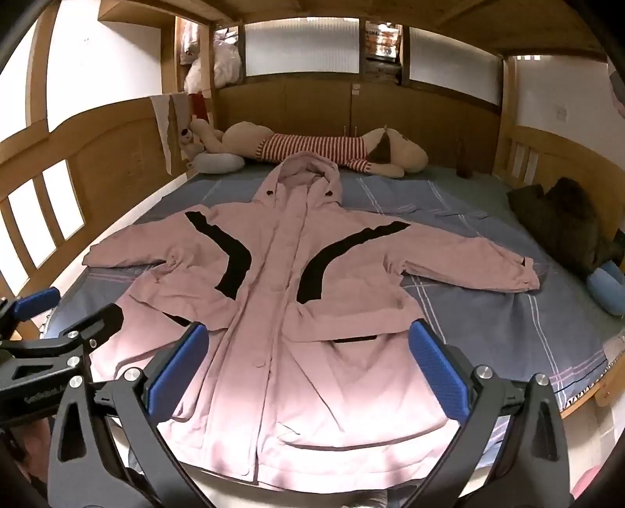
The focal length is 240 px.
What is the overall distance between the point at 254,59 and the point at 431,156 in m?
1.246

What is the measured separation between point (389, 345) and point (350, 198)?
568mm

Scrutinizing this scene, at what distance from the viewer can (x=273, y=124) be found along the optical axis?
4.142 ft

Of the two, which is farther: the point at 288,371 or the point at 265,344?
the point at 265,344

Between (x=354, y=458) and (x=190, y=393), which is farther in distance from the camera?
(x=190, y=393)

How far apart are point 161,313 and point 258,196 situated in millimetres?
453

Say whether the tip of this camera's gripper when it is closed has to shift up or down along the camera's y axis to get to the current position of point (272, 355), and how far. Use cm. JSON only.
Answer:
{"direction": "down", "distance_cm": 7.1}

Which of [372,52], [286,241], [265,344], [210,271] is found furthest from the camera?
[372,52]

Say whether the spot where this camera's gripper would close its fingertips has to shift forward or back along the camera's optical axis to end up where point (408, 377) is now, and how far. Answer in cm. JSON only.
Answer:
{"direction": "forward", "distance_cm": 6.9}

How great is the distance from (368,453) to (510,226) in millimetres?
818

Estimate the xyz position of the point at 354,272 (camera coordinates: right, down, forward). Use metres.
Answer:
(0.068, 0.027, 0.360)

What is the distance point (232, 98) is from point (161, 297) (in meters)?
1.376

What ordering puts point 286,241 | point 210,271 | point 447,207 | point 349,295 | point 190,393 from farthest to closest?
point 447,207 → point 286,241 → point 210,271 → point 349,295 → point 190,393

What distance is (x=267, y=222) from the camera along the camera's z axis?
531mm

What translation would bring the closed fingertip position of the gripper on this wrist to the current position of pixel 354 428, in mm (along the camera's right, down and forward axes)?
(39, 121, 47)

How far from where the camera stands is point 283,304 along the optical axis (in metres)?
0.304

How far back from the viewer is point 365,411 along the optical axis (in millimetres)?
185

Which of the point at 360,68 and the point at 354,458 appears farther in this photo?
the point at 360,68

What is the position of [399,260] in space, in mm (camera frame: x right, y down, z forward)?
(146, 9, 378)

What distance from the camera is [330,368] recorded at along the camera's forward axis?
0.719 feet

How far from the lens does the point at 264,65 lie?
44.10 inches

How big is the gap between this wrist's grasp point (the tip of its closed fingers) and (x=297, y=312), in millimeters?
155

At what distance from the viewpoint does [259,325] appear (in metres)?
0.275

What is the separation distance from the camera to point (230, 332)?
0.261 m

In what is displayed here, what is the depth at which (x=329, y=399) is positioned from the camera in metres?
0.195

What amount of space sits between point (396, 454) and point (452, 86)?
170.3 cm

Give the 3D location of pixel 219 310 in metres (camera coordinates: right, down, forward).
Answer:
(-0.114, 0.070, 0.284)
